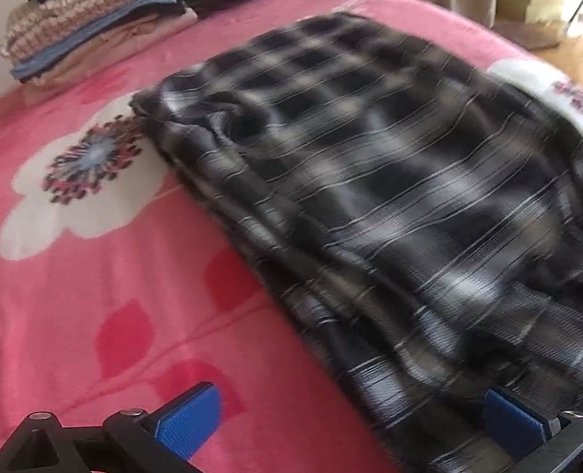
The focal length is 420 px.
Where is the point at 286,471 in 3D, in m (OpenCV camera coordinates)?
(-0.005, 0.105, 0.168)

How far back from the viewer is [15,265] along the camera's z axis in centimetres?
30.1

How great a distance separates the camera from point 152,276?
0.848 feet

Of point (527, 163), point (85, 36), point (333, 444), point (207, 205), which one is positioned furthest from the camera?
point (85, 36)

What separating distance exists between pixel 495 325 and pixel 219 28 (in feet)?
1.781

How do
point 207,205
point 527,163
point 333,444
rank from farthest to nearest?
point 207,205 → point 527,163 → point 333,444

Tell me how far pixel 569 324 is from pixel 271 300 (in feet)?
0.501

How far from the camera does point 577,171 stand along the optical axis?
188 mm

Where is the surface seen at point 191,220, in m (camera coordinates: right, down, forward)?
(-0.069, -0.012, 0.284)

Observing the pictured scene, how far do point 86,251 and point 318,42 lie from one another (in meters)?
0.289

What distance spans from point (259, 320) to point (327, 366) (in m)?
0.049

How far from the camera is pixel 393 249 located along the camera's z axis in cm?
20.4

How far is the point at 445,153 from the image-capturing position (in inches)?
9.73

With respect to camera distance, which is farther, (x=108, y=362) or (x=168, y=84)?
(x=168, y=84)

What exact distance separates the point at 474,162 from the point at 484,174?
1.3 cm

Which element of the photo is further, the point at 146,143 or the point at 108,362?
the point at 146,143

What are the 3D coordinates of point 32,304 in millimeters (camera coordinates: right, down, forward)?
(-194, 43, 267)

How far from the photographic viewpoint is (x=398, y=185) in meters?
0.239

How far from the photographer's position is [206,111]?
33.7 centimetres

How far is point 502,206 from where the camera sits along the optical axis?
0.661 ft

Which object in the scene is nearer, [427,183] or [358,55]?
[427,183]

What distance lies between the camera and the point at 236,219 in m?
0.254

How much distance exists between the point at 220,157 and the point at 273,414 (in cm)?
18.2
